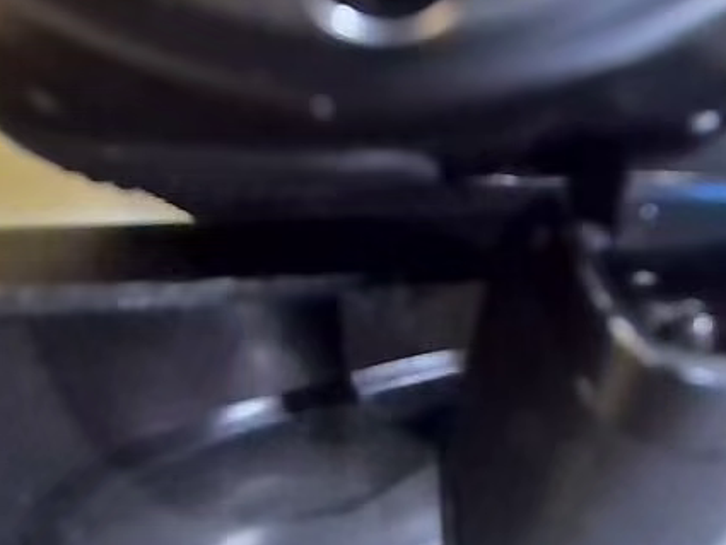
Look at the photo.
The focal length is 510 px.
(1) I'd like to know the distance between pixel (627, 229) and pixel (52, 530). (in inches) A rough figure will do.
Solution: About 4 inches.
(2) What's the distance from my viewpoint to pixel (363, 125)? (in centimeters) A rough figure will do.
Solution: About 5 centimeters.
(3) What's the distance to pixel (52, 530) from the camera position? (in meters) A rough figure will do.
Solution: About 0.08 meters.
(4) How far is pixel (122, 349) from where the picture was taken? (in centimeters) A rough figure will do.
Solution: About 7 centimeters.
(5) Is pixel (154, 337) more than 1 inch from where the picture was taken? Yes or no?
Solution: Yes.
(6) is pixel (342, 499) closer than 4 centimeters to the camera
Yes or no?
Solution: No.
